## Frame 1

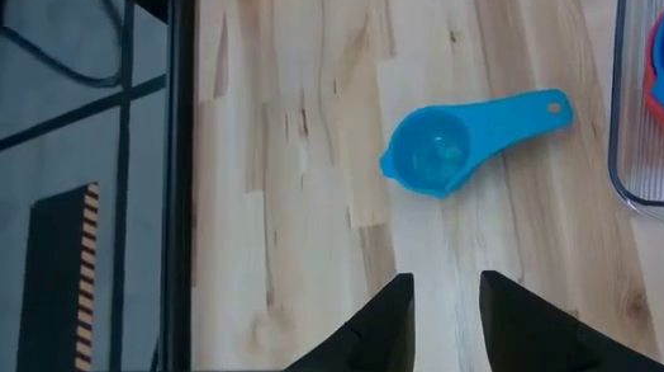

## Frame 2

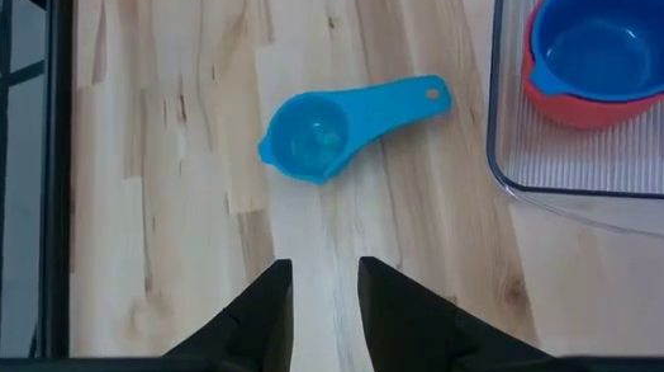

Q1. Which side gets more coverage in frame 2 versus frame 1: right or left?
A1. right

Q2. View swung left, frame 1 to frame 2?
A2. no

